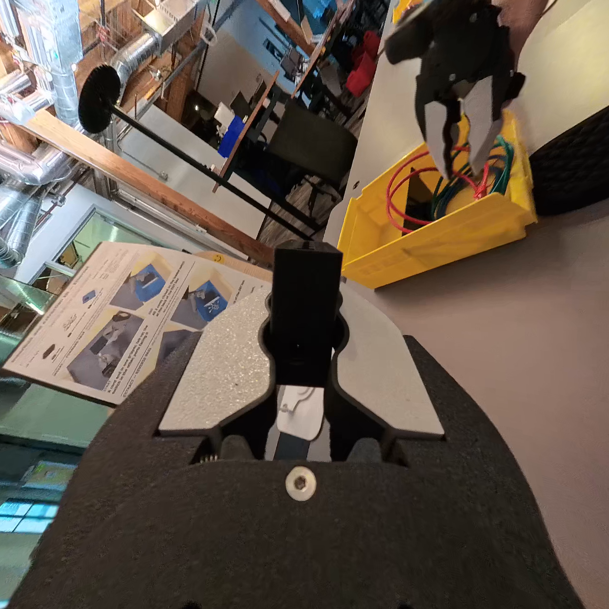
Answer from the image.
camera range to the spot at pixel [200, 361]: 8.1 centimetres.
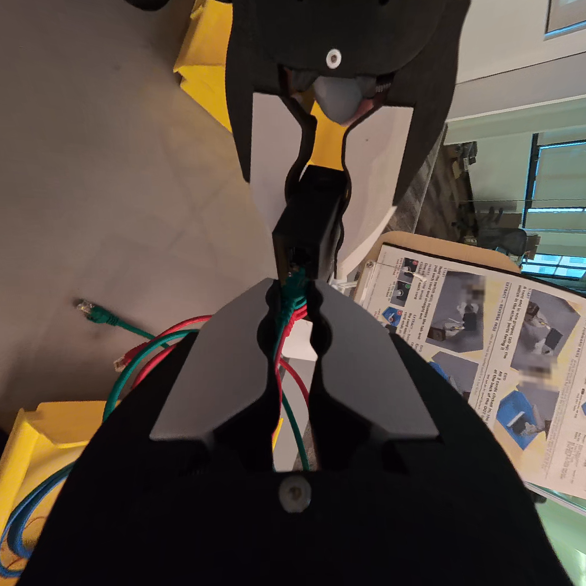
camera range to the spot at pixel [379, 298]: 46.6 centimetres.
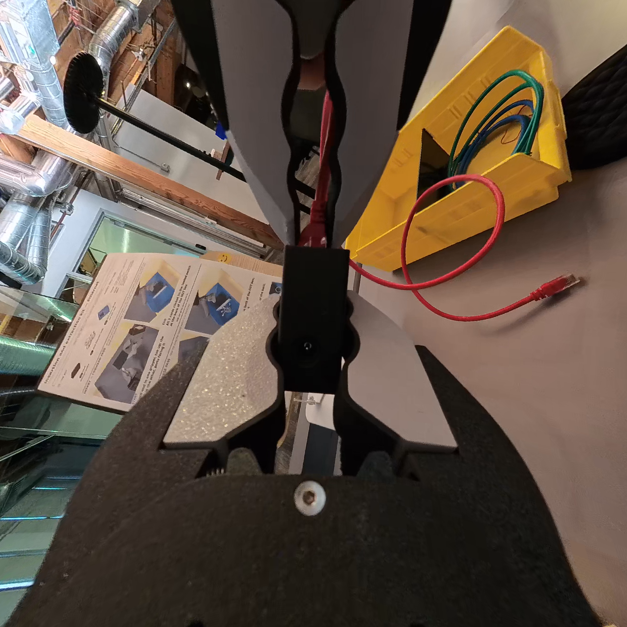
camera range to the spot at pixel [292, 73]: 9.7 centimetres.
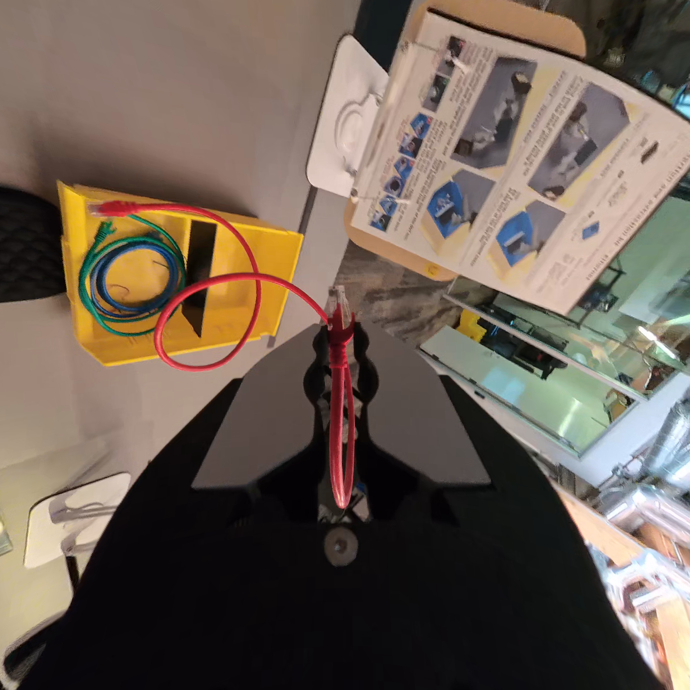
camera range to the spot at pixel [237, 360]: 71.2 centimetres.
